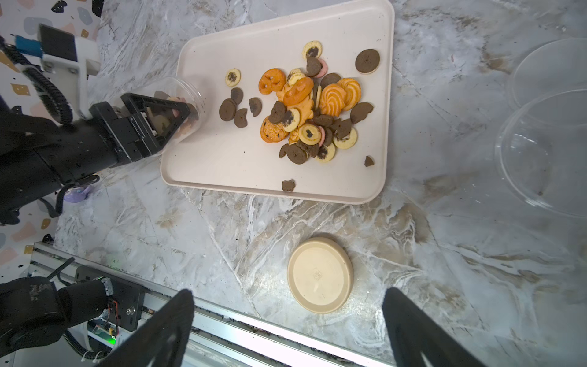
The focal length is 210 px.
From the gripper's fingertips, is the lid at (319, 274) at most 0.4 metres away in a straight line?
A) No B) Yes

B

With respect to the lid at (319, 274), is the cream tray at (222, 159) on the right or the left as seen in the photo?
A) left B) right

A

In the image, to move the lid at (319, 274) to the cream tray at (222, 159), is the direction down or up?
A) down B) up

B

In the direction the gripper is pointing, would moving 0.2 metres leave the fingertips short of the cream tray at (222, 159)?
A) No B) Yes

B

